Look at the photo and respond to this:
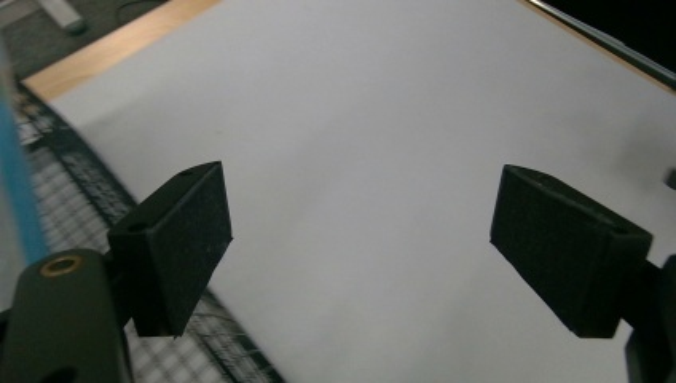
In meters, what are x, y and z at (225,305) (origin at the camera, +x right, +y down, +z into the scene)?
(-0.081, 0.082, 0.248)

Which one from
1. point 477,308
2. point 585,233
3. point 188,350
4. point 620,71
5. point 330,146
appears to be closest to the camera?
point 585,233

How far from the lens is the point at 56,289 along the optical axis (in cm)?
6.0

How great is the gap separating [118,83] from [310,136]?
0.616 feet

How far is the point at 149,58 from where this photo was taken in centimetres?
33.6

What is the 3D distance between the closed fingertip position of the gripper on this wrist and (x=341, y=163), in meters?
0.192

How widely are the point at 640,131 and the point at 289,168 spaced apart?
339 mm

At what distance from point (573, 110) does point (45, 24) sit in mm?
1464

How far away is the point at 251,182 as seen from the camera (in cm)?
28.7

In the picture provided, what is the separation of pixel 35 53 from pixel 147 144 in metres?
1.144

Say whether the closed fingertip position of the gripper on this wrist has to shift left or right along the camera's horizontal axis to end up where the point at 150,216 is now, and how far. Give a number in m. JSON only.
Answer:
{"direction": "left", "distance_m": 0.044}

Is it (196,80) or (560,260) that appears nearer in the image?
(560,260)

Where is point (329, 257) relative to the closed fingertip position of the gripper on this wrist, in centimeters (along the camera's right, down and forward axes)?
(-1.2, 5.5, 15.9)

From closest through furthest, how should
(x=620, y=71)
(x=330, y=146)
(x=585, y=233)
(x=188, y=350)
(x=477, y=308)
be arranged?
(x=585, y=233)
(x=188, y=350)
(x=477, y=308)
(x=330, y=146)
(x=620, y=71)

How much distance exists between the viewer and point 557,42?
1.234ft

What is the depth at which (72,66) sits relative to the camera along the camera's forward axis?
0.349 meters

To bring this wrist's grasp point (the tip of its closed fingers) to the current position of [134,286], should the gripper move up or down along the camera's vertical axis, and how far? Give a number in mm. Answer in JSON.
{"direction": "down", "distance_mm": 24}

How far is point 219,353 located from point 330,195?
14.0 centimetres

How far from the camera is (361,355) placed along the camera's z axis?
0.790 ft

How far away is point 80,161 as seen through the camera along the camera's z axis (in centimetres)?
27.8

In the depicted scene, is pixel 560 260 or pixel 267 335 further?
pixel 267 335

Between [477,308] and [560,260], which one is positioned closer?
[560,260]

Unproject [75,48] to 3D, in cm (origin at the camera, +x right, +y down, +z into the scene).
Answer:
(-81.4, -44.4, 106.5)

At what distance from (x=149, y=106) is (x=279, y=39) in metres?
0.142

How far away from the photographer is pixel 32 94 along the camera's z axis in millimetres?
283

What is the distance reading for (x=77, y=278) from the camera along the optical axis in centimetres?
6.3

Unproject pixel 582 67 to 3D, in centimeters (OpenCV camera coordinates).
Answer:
(25.9, -13.1, 36.3)
